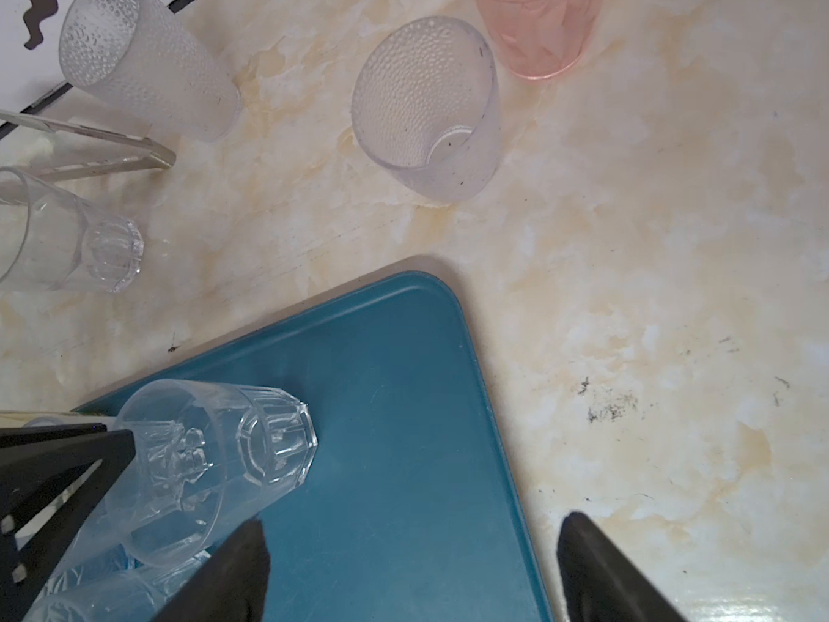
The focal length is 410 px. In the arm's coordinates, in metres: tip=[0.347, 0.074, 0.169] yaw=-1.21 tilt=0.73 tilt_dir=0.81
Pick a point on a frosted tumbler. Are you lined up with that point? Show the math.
Frosted tumbler: at (132, 57)
Spot straight below the gripper: (514, 452)
Offset right in the picture ≈ -0.208 m
Offset up in the picture ≈ 0.219 m
Picture right, in the arm's axes = (cos(yaw), sin(yaw)) = (cos(-1.21), sin(-1.21)) = (0.353, -0.936)
Picture up, in the arm's axes = (-sin(yaw), cos(yaw)) = (0.936, 0.353)
Move = offset right * picture right + offset up * picture up = -0.208 * (0.353, -0.936) + 0.219 * (0.936, 0.353) = (0.132, 0.272) m
Goal = tip + move = (0.347, 0.074) + (0.132, 0.272) = (0.479, 0.346) m
Length of the move = sqrt(0.132^2 + 0.272^2) = 0.302 m
Lined up (within 0.02 m)? 0.302 >= 0.02, so no
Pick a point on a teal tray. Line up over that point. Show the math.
Teal tray: at (406, 597)
Spot straight below the gripper: (514, 452)
Offset right in the picture ≈ -0.067 m
Offset up in the picture ≈ -0.083 m
Picture right, in the arm's axes = (cos(yaw), sin(yaw)) = (cos(-1.21), sin(-1.21)) = (0.353, -0.936)
Picture up, in the arm's axes = (-sin(yaw), cos(yaw)) = (0.936, 0.353)
Move = offset right * picture right + offset up * picture up = -0.067 * (0.353, -0.936) + (-0.083) * (0.936, 0.353) = (-0.101, 0.033) m
Goal = tip + move = (0.347, 0.074) + (-0.101, 0.033) = (0.246, 0.107) m
Length of the move = sqrt((-0.101)^2 + 0.033^2) = 0.106 m
Lined up before the move (within 0.02 m)? 0.106 >= 0.02, so no
